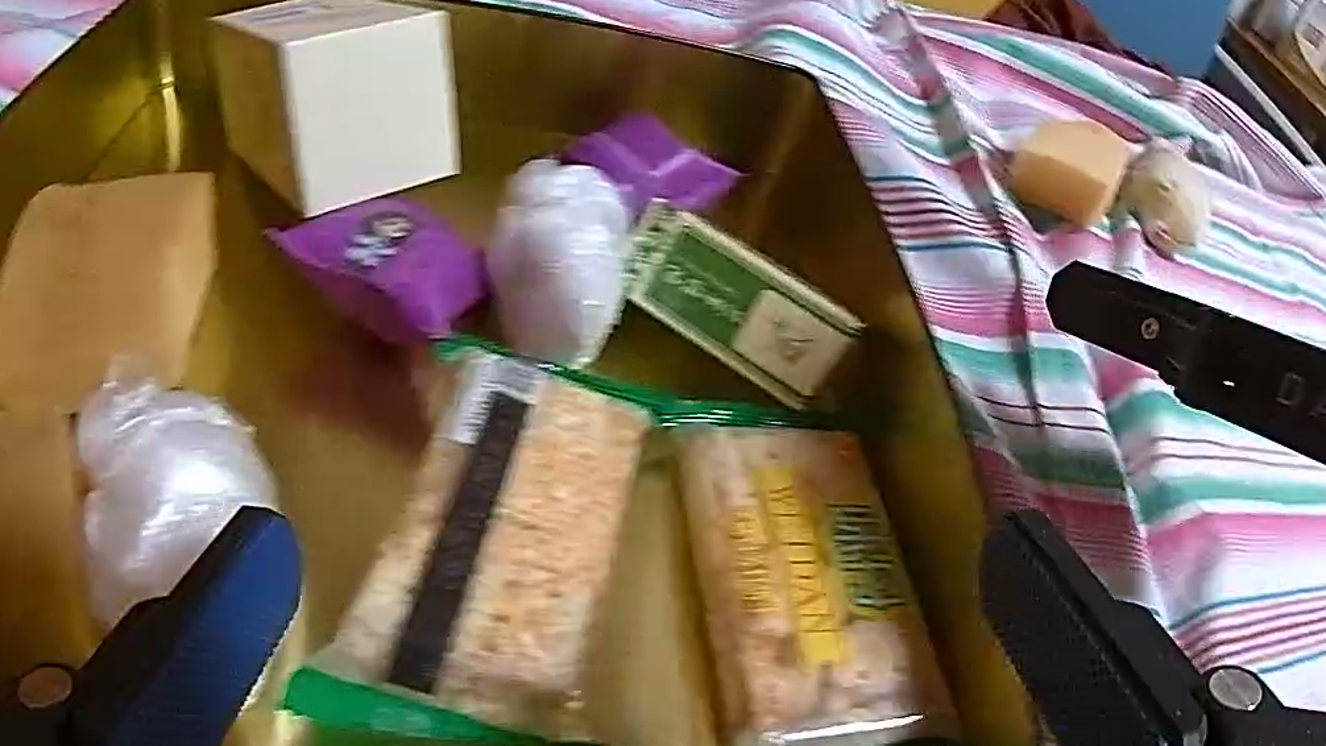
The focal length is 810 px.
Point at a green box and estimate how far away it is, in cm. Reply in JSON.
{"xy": [741, 305], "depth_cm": 23.0}
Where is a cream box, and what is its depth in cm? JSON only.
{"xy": [339, 104], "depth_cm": 21.1}
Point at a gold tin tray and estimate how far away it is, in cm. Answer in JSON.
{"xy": [173, 90], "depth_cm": 29.3}
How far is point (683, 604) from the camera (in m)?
0.187
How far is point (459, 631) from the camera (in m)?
0.142
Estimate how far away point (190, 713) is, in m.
0.071
